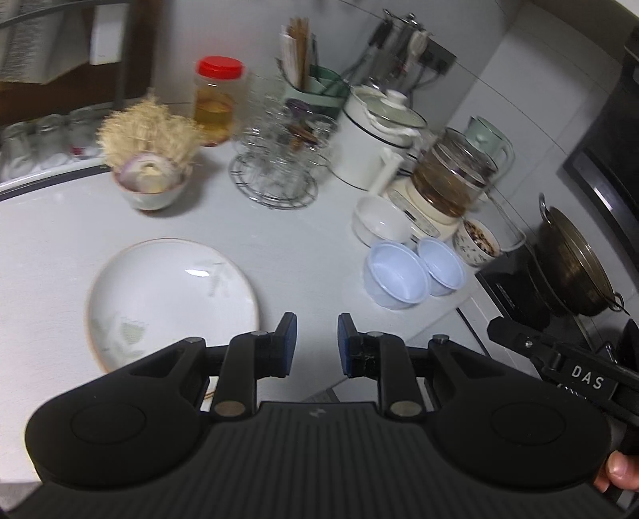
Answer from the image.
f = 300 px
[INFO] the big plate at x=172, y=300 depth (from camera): 32.9 cm
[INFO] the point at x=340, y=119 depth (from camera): 60.3 cm
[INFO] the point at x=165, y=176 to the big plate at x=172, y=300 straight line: 15.8 cm
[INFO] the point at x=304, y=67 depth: 53.6 cm
